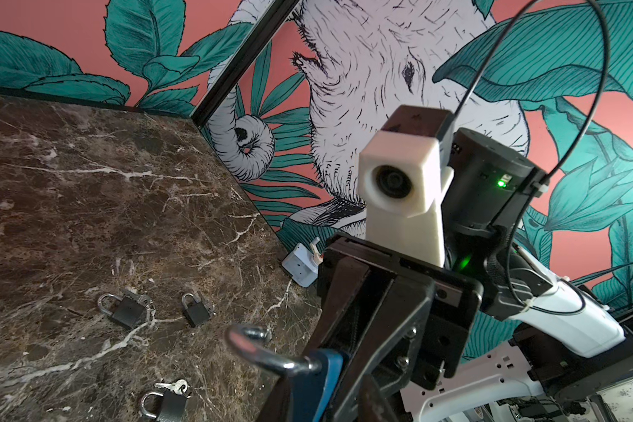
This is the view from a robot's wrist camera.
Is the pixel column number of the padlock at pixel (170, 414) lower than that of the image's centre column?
Yes
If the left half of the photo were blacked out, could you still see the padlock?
No
